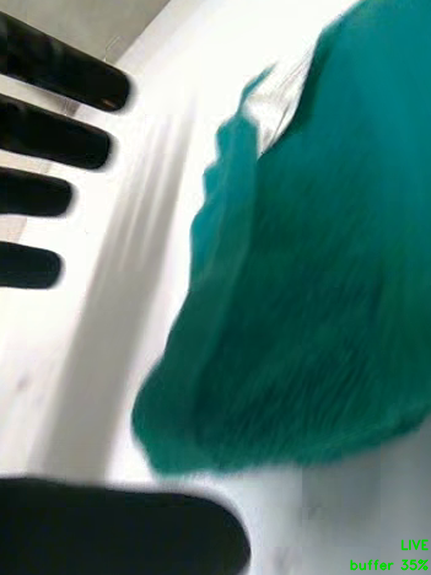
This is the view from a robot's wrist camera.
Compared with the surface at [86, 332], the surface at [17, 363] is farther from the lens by 3.0 inches.
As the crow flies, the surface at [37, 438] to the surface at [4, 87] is 25.4 inches.
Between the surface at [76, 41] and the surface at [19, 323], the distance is 19.5 inches.
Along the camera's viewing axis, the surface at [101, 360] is 12.5 inches out.
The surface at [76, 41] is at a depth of 29.2 inches.
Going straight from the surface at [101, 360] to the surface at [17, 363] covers 6.1 inches.
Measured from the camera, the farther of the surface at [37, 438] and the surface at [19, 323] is the surface at [19, 323].
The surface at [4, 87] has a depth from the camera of 30.0 inches.
